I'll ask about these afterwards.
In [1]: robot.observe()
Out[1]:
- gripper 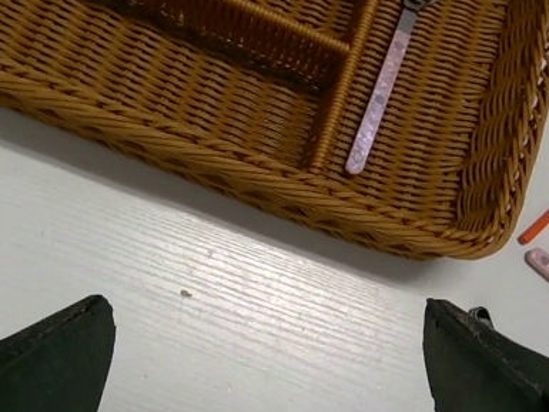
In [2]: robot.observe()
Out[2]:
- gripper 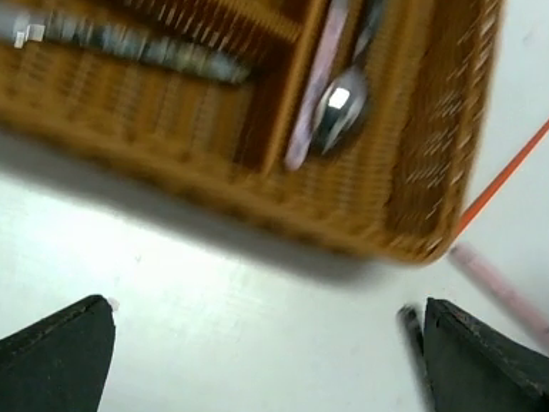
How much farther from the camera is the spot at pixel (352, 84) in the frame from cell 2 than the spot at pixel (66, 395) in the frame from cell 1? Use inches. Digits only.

9.8

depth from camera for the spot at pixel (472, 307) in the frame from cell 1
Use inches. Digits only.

14.9

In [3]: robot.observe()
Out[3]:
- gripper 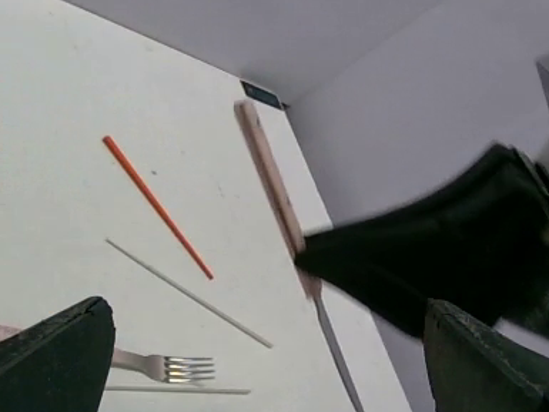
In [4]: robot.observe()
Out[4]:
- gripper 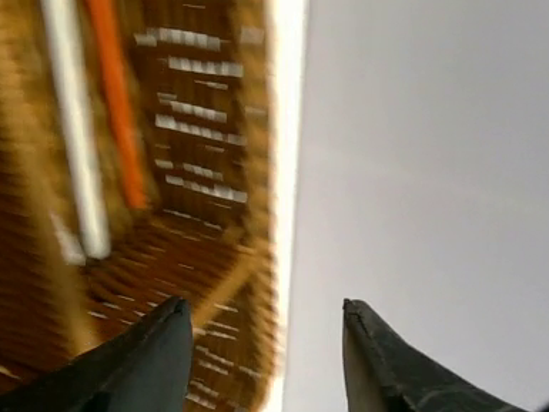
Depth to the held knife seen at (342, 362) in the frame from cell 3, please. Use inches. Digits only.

29.4

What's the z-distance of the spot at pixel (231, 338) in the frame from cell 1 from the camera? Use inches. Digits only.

13.5

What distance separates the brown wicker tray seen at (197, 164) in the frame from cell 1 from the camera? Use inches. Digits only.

12.4

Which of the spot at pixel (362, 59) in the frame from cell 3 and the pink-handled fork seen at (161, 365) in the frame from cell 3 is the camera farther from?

spot at pixel (362, 59) in the frame from cell 3

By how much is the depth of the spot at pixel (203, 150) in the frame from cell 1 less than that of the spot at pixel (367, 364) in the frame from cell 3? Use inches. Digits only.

19.5

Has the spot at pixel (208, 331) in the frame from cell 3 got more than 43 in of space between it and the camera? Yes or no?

No.

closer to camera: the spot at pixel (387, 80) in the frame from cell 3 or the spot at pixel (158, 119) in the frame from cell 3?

spot at pixel (158, 119) in the frame from cell 3

